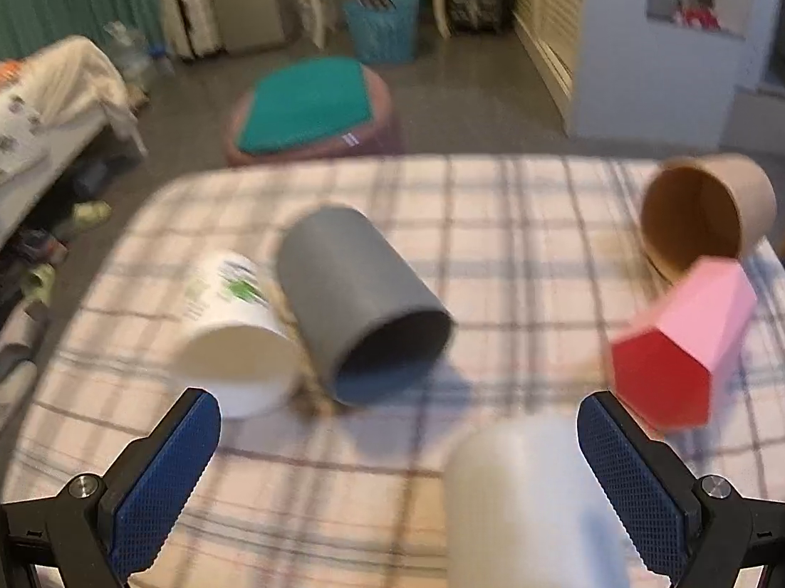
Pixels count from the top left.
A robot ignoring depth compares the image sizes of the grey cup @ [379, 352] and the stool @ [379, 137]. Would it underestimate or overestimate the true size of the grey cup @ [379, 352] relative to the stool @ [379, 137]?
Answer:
overestimate
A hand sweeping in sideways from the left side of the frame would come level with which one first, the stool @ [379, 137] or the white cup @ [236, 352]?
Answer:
the white cup
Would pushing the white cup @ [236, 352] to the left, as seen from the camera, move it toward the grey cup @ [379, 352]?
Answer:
no
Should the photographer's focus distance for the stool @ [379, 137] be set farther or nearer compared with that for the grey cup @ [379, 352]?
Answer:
farther
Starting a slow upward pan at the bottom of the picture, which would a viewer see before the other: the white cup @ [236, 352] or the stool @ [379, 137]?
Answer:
the white cup
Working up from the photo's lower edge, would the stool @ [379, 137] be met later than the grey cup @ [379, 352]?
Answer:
yes
